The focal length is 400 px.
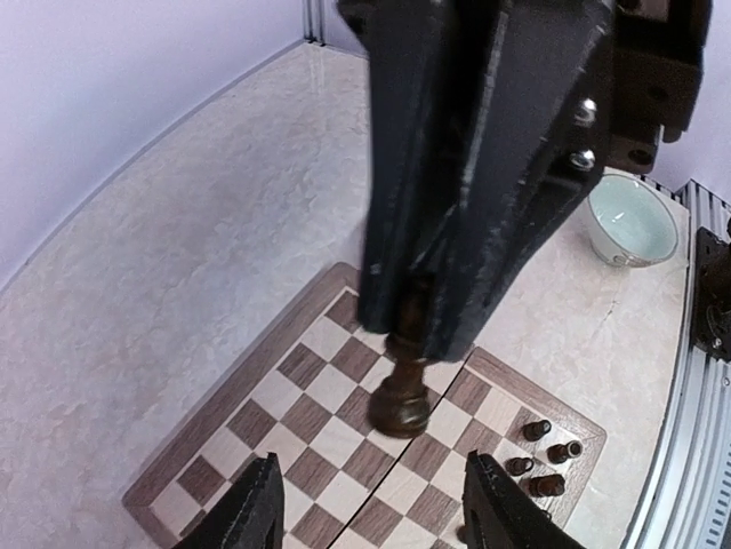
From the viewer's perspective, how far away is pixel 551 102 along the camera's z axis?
2.41 inches

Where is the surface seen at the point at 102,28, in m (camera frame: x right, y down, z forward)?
(-0.329, -0.307, 0.359)

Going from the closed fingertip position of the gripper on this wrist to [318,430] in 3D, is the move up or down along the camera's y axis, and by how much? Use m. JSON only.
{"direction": "down", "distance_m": 0.065}

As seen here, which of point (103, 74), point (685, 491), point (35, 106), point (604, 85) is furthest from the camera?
point (103, 74)

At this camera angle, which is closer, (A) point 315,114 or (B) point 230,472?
(B) point 230,472

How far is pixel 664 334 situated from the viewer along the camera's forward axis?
1.173 ft

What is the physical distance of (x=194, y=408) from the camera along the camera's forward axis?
31.4 centimetres

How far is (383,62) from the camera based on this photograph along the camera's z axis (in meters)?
0.08

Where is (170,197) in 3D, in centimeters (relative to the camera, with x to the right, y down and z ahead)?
(-23.6, -9.4, 44.1)

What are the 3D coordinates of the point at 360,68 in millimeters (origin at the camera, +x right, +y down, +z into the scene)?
(-11, -336, 599)

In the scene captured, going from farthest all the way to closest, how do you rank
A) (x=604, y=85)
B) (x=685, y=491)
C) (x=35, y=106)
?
1. (x=35, y=106)
2. (x=685, y=491)
3. (x=604, y=85)

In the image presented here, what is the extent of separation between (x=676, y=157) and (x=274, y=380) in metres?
0.66

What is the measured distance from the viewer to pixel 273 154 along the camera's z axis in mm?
480

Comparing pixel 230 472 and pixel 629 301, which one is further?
pixel 629 301

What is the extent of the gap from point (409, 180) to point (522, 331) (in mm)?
319

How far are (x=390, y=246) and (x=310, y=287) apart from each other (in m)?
0.30

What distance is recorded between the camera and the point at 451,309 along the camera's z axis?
0.08 meters

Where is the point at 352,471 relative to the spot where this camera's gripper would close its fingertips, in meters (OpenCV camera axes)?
(-0.012, 0.092, 0.176)

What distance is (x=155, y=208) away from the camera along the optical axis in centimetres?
43.2

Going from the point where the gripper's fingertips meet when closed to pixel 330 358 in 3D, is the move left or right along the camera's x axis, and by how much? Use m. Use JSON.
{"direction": "left", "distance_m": 0.030}

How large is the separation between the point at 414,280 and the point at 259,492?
0.190ft

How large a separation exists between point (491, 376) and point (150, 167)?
1.564 ft

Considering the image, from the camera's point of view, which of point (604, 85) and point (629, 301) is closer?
point (604, 85)

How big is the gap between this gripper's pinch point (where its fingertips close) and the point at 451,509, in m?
0.21

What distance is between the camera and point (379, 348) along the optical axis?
323 millimetres

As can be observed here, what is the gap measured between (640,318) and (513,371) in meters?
0.19

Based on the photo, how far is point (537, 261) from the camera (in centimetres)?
40.3
